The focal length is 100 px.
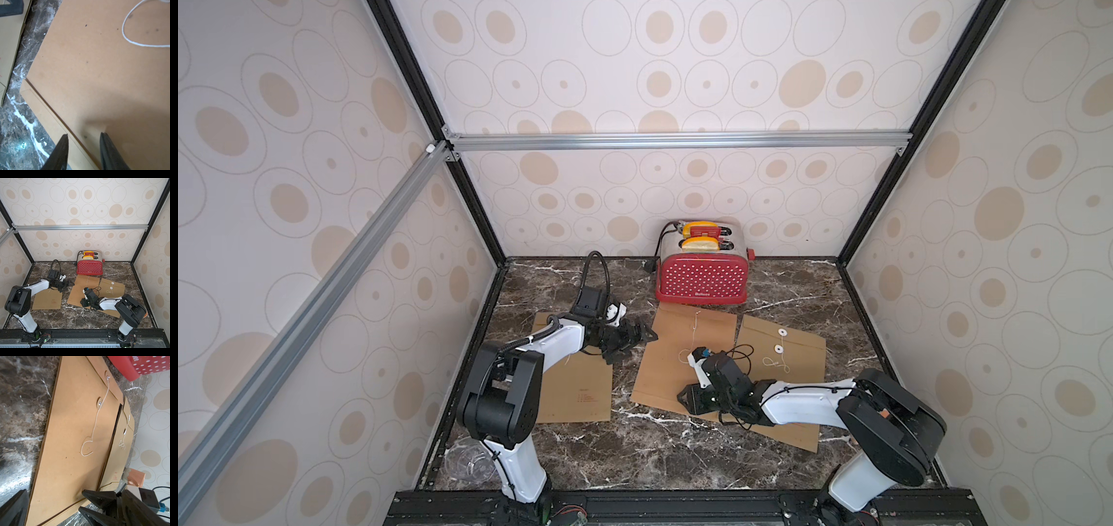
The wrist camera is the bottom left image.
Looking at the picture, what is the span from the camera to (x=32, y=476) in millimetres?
129

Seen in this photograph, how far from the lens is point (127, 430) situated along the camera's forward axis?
1.449 feet

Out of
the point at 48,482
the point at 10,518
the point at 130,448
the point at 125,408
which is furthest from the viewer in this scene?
the point at 130,448

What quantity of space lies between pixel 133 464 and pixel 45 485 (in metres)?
0.72

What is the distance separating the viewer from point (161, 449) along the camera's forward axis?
639mm

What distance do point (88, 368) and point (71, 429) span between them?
0.11 meters

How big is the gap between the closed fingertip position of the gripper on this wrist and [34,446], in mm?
78

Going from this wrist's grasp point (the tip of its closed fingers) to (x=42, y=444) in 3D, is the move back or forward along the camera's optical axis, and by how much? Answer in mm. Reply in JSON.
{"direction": "forward", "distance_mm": 38}

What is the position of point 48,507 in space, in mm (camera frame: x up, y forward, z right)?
(-112, 164, -66)

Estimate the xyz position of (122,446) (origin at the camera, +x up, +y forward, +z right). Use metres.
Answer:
(-0.021, 0.435, 0.158)

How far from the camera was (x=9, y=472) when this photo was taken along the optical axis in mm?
104

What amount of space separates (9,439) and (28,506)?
101 millimetres

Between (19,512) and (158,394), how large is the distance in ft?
2.61

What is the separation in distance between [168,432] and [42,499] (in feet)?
2.39

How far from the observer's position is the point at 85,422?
19.9 centimetres

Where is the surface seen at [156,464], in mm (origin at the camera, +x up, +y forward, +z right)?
(-138, 661, 444)

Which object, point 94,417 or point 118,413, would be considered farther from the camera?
point 118,413

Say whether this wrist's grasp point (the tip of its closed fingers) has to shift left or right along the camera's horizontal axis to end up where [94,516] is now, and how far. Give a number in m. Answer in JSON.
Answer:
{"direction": "right", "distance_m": 0.031}

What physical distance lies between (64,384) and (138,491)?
0.21 meters

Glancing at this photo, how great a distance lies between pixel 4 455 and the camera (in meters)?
0.10

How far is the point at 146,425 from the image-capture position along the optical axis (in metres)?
0.67

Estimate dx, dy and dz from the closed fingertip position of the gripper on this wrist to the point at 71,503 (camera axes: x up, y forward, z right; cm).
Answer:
(-8.4, 12.3, -2.1)

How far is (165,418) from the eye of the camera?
612 mm

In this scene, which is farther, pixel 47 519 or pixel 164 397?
pixel 164 397

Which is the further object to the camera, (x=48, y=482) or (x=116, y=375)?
(x=116, y=375)

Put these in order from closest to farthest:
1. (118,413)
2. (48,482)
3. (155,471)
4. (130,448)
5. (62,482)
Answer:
(48,482) < (62,482) < (118,413) < (130,448) < (155,471)

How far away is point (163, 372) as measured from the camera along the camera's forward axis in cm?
59.9
